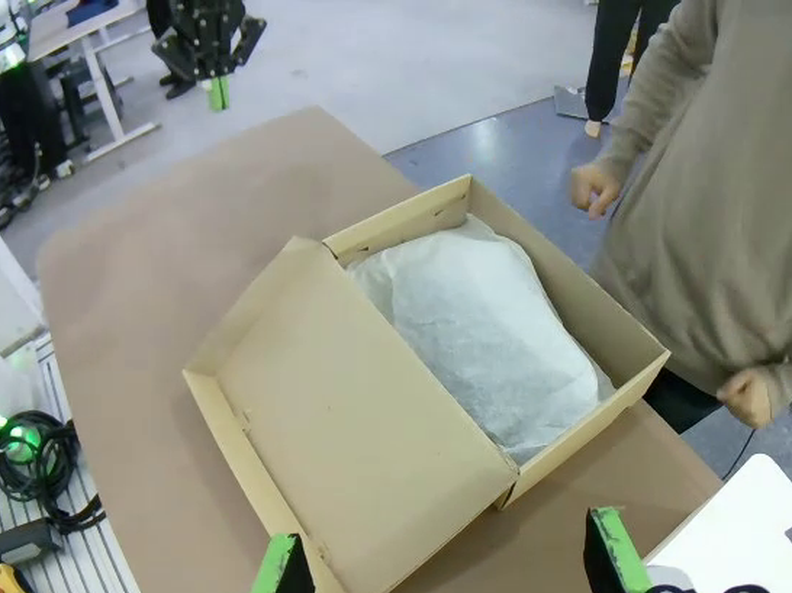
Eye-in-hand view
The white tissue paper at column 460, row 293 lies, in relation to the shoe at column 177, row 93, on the right side of it in the image.
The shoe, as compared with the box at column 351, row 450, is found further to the left in the image.
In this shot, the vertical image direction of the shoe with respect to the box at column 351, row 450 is up.
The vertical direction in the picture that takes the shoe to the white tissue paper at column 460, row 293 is down.
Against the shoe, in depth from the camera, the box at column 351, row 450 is closer.
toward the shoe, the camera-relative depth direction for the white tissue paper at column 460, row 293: farther
